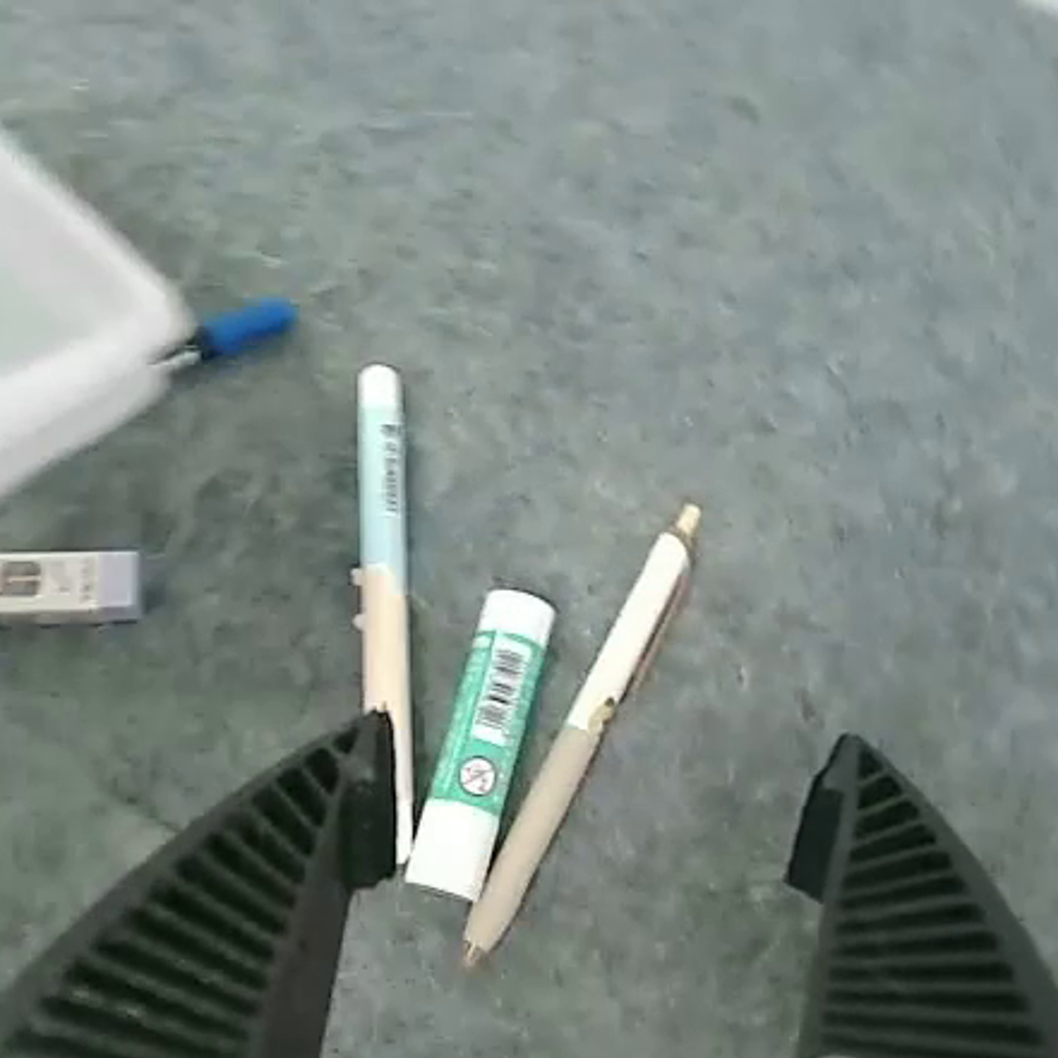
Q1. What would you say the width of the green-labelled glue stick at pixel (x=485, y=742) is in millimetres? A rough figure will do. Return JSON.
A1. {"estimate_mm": 20}

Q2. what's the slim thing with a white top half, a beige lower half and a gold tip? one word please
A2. pen

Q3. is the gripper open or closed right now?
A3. the gripper is open, with its two fingers spread apart.

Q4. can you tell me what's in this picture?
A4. a black two-fingered gripper is over a grey-green surface with a couple of pens, a glue stick, a small pale box, and a white object with something blue-tipped poking out beside it.

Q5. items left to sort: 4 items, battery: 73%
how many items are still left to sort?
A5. there are 4 items left to sort.

